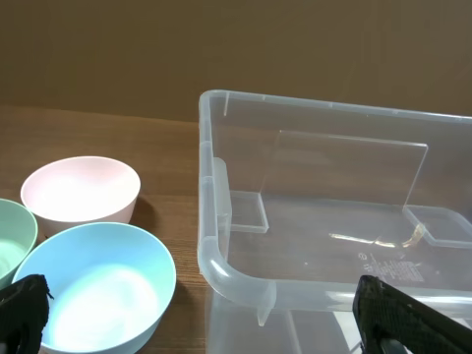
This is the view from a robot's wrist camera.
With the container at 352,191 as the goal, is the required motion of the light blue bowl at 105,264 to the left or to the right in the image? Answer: right
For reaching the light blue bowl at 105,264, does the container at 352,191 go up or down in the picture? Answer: down
